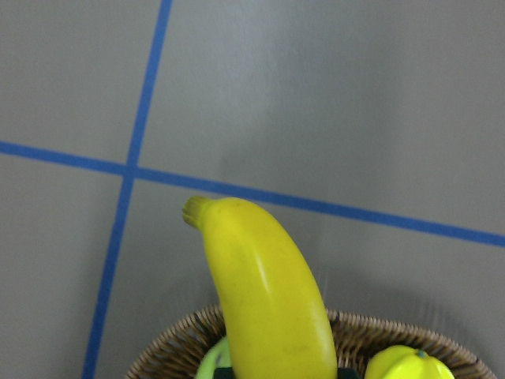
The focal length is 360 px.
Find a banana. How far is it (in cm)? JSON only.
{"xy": [279, 335], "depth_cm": 12.5}
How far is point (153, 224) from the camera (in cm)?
31.1
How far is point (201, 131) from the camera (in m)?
0.32
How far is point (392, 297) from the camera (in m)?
0.31
